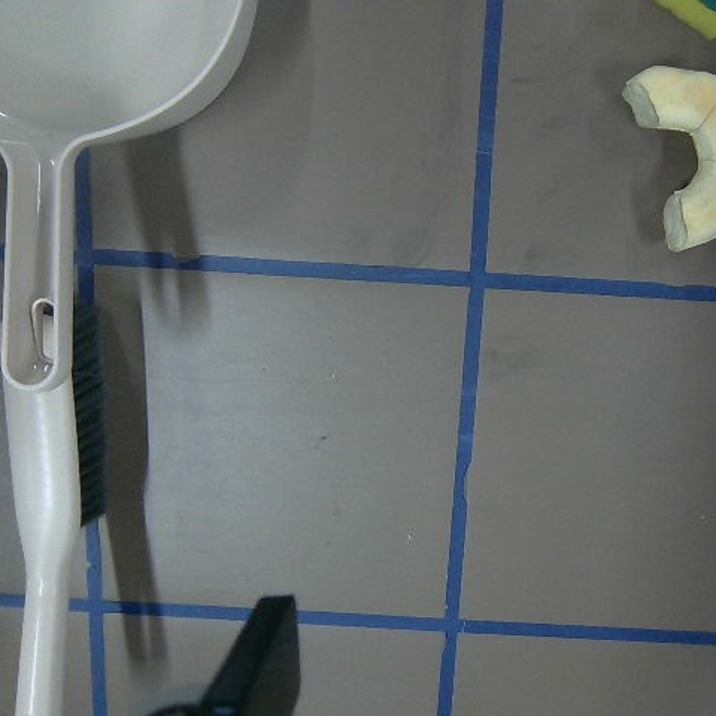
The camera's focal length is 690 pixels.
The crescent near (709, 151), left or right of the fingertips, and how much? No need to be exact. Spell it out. Right by thirteen centimetres.
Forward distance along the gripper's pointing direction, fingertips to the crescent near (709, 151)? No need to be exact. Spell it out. Twenty-six centimetres.
